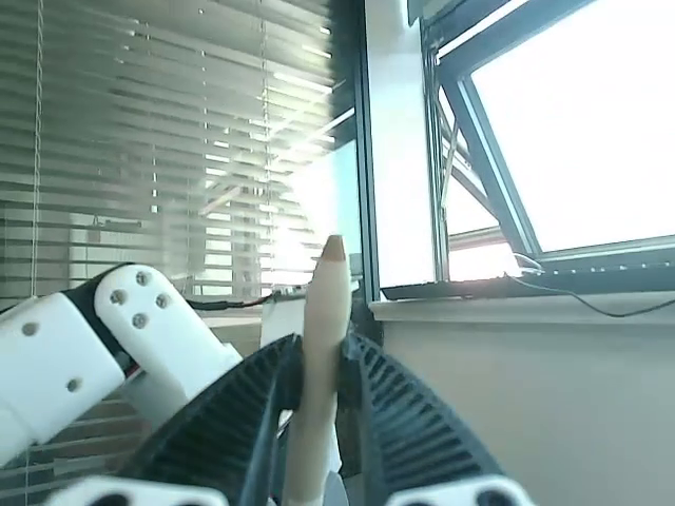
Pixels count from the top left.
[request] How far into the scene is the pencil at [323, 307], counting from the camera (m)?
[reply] 0.122 m.
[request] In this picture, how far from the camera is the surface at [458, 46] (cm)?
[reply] 89.0 cm.
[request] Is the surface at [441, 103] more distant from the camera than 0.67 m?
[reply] Yes.
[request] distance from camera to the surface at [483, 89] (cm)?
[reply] 89.5 cm.
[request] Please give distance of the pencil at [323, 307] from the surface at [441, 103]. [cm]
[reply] 86.3 cm.
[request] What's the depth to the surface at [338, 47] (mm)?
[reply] 817 mm.
